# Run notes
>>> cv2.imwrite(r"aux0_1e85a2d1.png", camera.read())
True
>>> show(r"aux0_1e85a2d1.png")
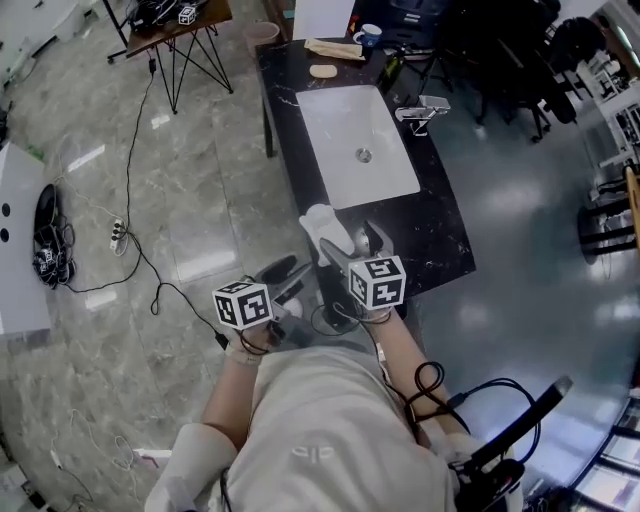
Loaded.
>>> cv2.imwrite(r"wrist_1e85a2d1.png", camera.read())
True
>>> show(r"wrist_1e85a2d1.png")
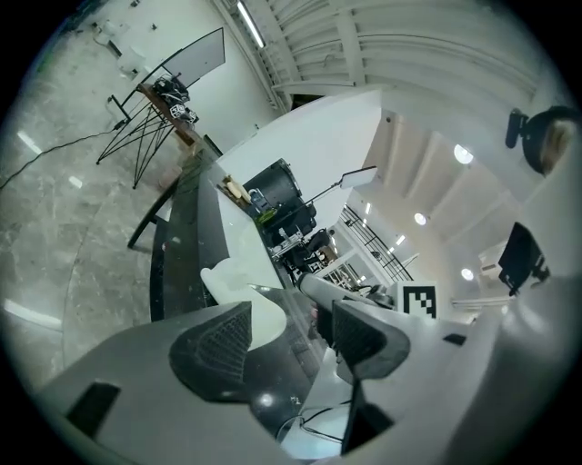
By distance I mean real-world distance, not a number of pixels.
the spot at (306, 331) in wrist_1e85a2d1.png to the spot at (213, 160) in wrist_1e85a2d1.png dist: 927 mm
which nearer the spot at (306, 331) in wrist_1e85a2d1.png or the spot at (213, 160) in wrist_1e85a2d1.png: the spot at (306, 331) in wrist_1e85a2d1.png
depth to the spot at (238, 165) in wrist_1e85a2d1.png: 1186 mm
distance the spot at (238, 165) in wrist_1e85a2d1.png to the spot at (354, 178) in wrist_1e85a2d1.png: 1215 mm
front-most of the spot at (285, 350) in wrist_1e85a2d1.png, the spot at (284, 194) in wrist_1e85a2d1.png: the spot at (285, 350) in wrist_1e85a2d1.png
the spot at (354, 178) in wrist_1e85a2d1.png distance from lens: 1385 mm
